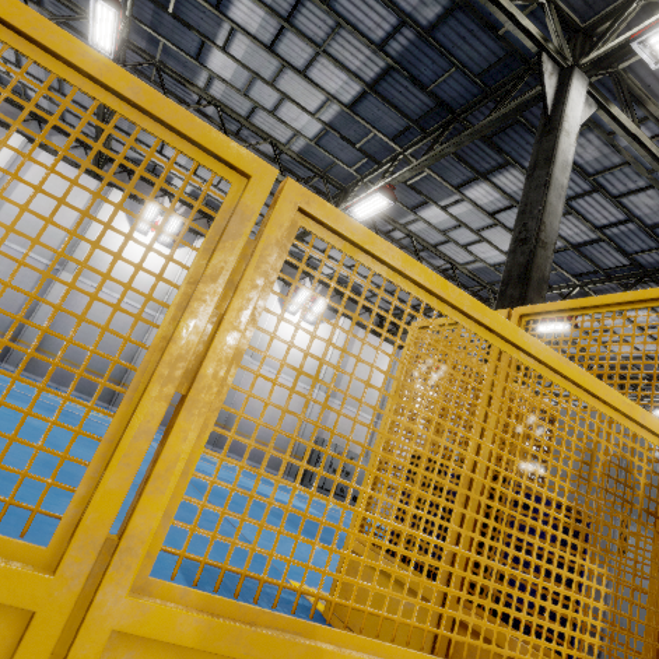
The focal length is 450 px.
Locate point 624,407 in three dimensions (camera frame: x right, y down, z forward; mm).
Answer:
(1055, 269, 1749)

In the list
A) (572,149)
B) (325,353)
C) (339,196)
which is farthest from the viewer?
(339,196)

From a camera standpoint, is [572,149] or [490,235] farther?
[490,235]

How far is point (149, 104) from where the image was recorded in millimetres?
954

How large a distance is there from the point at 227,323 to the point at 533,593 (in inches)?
104

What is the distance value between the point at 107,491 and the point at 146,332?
727 inches

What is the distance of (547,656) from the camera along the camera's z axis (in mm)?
2112

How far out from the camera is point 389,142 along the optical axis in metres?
11.6

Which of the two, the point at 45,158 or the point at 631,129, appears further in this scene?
the point at 45,158

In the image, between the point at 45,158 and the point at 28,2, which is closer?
the point at 28,2

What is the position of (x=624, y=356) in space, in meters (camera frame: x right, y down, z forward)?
(11.58, 0.90, 18.99)

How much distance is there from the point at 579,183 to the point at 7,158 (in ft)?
62.3

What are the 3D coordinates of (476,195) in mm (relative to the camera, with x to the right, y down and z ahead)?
(4069, -3837, 12648)

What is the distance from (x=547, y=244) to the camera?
634 centimetres

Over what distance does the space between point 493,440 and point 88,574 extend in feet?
7.76

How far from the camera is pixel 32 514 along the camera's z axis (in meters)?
0.83

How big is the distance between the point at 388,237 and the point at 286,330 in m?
7.31

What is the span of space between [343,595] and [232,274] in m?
2.92

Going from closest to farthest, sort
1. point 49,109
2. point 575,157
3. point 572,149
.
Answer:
1. point 572,149
2. point 575,157
3. point 49,109

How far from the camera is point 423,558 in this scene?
1.28 meters

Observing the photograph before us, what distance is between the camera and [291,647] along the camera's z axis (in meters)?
1.04

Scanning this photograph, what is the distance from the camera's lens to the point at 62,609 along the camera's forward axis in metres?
0.82

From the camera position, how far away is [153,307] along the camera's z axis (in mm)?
18088
